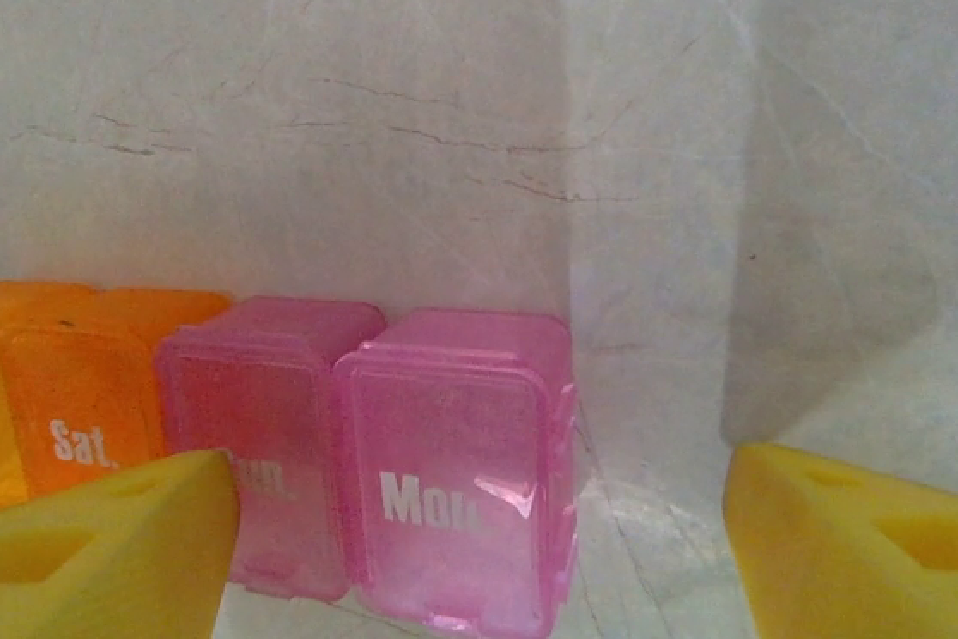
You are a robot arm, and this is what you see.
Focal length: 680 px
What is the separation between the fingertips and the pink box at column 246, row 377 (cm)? 3.4cm
